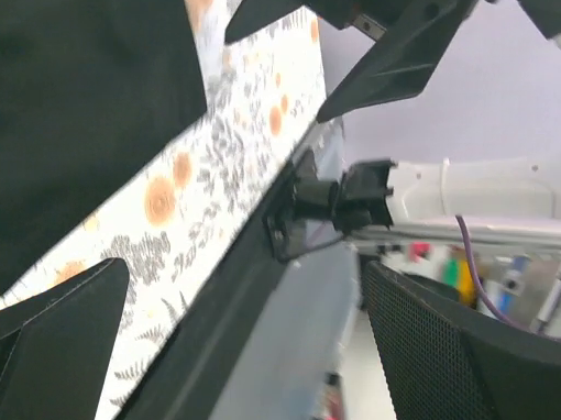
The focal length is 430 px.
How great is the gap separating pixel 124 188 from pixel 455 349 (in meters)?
0.277

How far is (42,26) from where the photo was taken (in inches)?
9.05

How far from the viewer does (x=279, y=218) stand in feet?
1.921

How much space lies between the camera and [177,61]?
1.108ft

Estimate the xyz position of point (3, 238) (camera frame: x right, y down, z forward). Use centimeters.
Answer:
(-15.1, 1.5, 22.2)

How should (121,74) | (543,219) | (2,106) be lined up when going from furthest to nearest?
(543,219) > (121,74) > (2,106)

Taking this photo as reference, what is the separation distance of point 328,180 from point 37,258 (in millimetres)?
429

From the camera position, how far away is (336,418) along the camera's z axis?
3.086 feet

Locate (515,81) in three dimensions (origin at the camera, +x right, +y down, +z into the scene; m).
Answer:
(0.368, -0.201, 0.708)

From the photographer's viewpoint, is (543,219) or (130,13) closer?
(130,13)

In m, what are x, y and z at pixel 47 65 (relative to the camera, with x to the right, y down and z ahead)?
(-0.132, -0.082, 0.235)

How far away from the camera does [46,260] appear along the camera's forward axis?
0.831 ft

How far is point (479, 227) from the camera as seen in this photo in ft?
2.360

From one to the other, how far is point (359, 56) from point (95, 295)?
74.2 cm

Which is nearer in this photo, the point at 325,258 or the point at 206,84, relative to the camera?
the point at 206,84

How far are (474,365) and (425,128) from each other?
31.14 inches

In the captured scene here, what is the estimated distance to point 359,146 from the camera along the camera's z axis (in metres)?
0.890

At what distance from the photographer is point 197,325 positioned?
422mm

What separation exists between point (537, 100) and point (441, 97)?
0.141m

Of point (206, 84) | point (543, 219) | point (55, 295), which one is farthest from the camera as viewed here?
point (543, 219)

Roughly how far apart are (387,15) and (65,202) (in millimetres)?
246

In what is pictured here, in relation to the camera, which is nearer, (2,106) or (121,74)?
(2,106)

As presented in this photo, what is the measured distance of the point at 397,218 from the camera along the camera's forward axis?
553 mm
